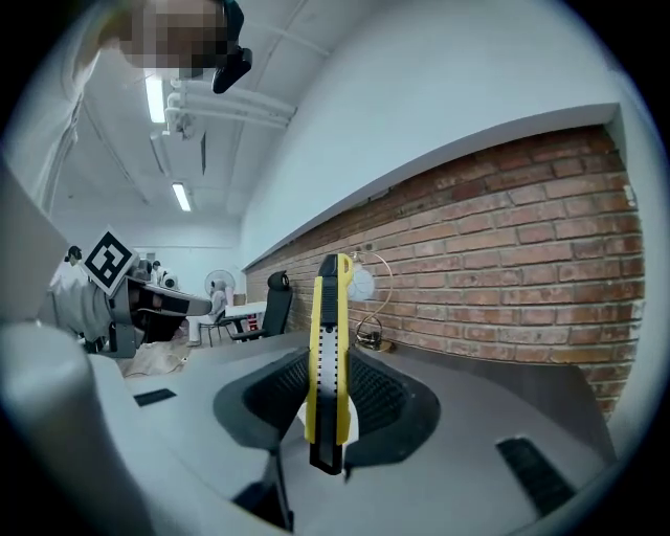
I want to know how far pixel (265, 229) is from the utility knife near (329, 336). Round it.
Around 194 centimetres.
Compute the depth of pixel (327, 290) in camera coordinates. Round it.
Roughly 12 centimetres.
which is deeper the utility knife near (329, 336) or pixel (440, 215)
Pixel (440, 215) sits farther back.
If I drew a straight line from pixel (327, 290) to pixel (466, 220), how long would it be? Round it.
I get 57 centimetres.
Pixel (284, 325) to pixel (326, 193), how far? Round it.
I get 99 centimetres.
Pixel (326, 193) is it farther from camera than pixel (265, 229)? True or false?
false
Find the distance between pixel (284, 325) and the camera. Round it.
It's about 119 centimetres away.
